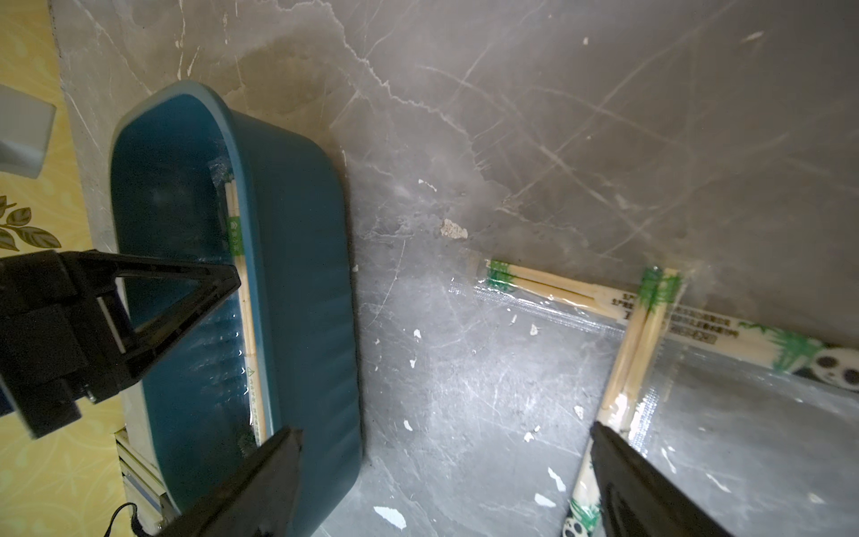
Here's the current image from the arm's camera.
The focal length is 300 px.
For the fingers to line up with the box near (298, 279), the hand should shift 7 cm to the left.
The remaining forward travel before the fingers are even with the box near (298, 279) is 6 cm.
To line the gripper up with the box near (298, 279) in its own frame, it must move 2 cm up.
